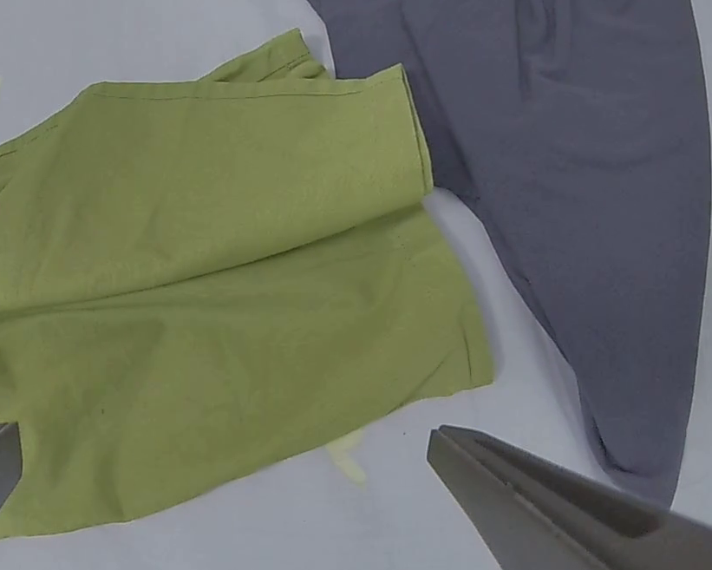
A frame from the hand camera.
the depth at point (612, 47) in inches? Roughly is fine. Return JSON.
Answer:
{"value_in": 10}
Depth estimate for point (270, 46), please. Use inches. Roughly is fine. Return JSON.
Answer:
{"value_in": 11}
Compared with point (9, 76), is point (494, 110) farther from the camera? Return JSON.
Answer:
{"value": false}
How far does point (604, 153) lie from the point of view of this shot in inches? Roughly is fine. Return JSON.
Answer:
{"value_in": 10}
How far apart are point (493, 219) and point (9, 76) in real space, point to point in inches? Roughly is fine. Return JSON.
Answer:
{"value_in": 17}
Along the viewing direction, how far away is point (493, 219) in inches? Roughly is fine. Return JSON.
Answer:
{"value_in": 9}
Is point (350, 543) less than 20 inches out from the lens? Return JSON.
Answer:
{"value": true}
